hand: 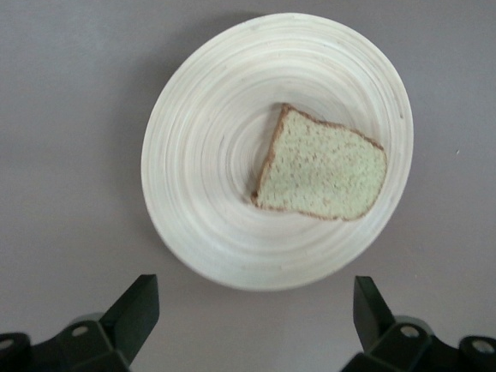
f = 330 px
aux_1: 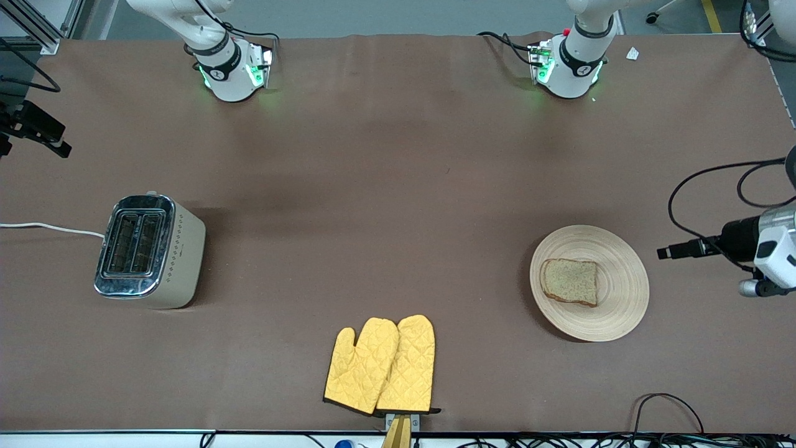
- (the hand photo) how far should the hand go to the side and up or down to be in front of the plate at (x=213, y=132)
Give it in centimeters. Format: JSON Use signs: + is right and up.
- {"right_cm": -5.5, "up_cm": 8.5}
